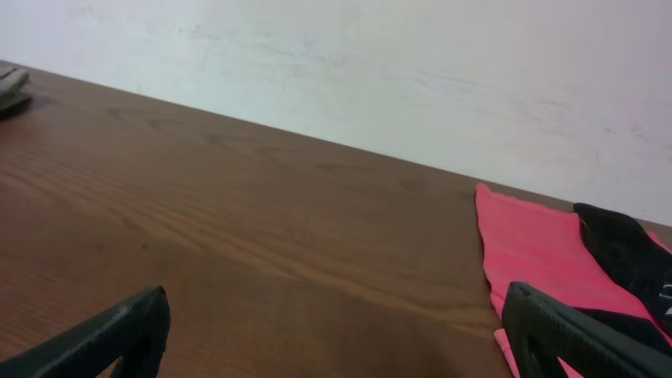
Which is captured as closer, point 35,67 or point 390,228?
point 390,228

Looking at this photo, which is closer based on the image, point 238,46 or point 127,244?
point 127,244

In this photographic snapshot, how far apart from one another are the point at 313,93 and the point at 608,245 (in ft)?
1.564

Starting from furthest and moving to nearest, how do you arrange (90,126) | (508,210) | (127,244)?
(90,126)
(508,210)
(127,244)

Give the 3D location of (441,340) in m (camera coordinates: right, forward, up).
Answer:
(0.094, 0.293, -0.132)

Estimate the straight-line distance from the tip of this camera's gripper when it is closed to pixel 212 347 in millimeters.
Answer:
204

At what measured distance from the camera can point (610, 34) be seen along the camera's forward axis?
45.3 cm

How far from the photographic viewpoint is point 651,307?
1.166 feet

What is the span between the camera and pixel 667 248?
1.554 ft

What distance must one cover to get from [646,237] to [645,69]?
0.747 feet

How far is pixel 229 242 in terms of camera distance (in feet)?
1.171

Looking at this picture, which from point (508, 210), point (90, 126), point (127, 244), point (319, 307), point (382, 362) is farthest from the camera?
point (90, 126)

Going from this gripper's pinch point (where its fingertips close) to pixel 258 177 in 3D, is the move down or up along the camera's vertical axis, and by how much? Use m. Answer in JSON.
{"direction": "up", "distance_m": 0.048}

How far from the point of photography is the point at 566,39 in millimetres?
467

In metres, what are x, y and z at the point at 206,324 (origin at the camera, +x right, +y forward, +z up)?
(-0.101, 0.271, -0.110)

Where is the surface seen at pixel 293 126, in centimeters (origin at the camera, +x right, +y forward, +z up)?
(-7.2, 62.4, 11.1)

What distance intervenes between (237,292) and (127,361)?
0.746 feet

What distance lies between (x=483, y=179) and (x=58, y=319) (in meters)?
0.578

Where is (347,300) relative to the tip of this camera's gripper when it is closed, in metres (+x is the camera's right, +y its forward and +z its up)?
(0.013, 0.219, -0.070)

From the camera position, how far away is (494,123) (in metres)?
0.536

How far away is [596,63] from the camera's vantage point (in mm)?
470

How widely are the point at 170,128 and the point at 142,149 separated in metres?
0.086

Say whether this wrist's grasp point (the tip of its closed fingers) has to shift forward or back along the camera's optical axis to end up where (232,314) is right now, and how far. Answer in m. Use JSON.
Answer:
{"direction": "forward", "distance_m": 0.188}

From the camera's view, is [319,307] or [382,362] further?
[319,307]

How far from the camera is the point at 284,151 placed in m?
0.559

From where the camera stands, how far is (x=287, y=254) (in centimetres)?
35.3

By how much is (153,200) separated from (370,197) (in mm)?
273
